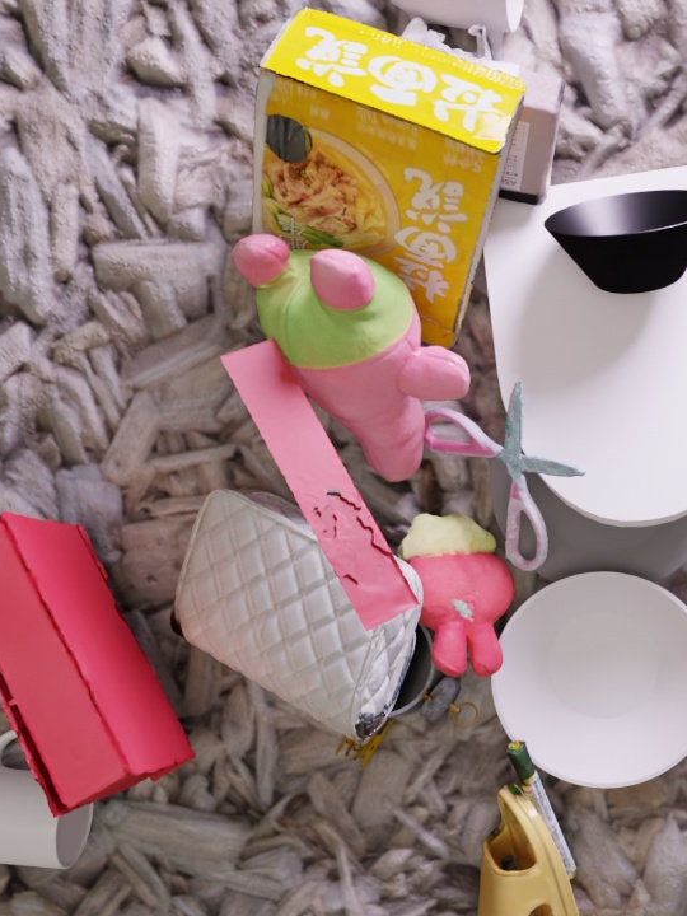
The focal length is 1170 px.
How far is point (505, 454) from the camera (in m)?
0.861
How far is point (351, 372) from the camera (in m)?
0.788
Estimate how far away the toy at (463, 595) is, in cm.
89.3
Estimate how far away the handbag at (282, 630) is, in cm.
87.5
